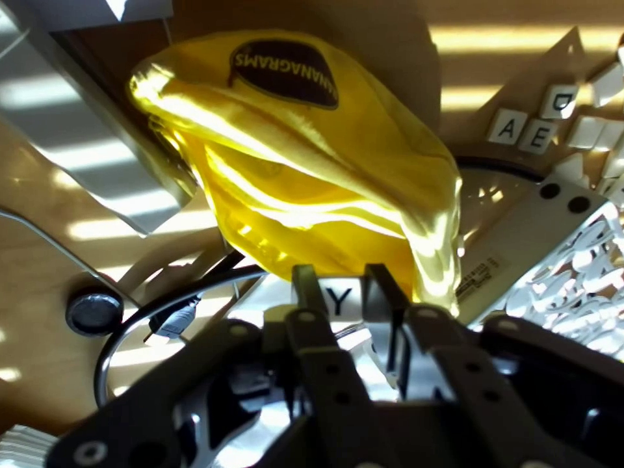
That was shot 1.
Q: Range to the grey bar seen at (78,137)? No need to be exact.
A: Its depth is about 0.18 meters.
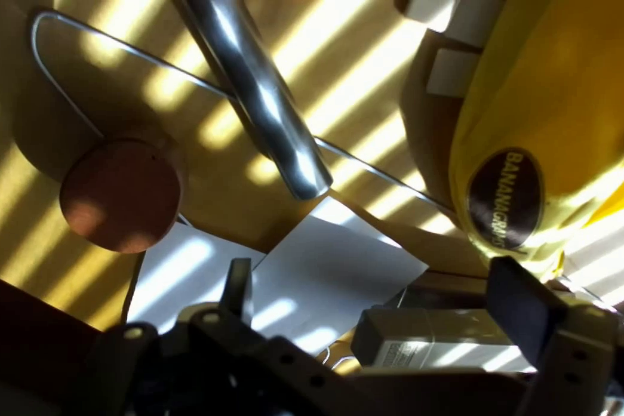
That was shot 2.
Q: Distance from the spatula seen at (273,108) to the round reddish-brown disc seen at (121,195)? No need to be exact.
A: 0.08 meters
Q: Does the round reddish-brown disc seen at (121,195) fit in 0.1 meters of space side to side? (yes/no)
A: Yes
